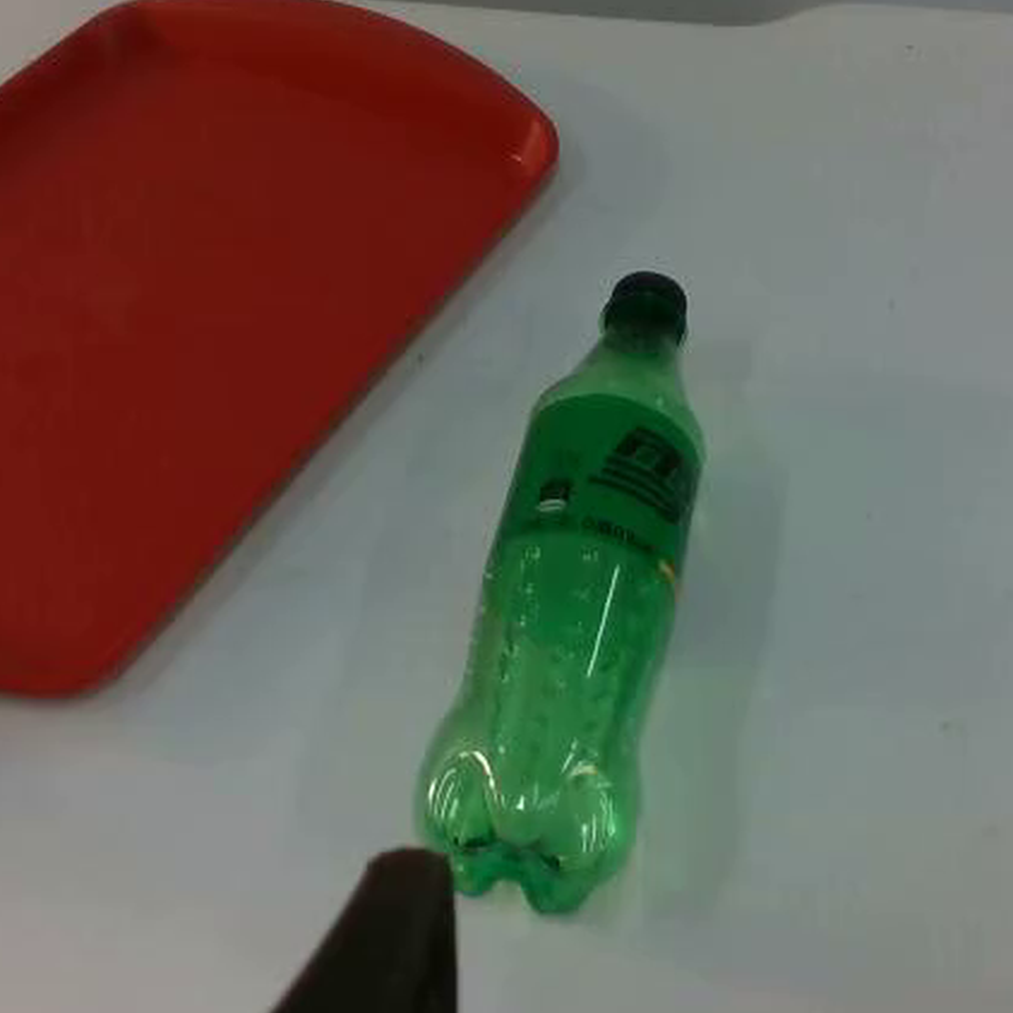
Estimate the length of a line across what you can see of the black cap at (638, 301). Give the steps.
Actual size ≈ 2.8 cm
Opposite edges: (609, 295), (684, 312)
Size in pixels = √((684 − 609)² + (312 − 295)²) = 77 px
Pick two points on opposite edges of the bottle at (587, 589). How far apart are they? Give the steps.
Actual size ≈ 5.8 cm
Opposite edges: (488, 566), (673, 610)
Size in pixels = √((673 − 488)² + (610 − 566)²) = 190 px
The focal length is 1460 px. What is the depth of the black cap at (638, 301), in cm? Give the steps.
Distance from the camera = focal length × actual size ÷ size in pixels = 1460 × 2.8 ÷ 77 = 53.1 cm
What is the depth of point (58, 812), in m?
0.452
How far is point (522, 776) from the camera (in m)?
0.401
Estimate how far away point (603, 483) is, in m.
0.448
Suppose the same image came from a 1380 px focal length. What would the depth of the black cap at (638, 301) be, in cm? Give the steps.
Distance from the camera = focal length × actual size ÷ size in pixels = 1380 × 2.8 ÷ 77 = 50.2 cm
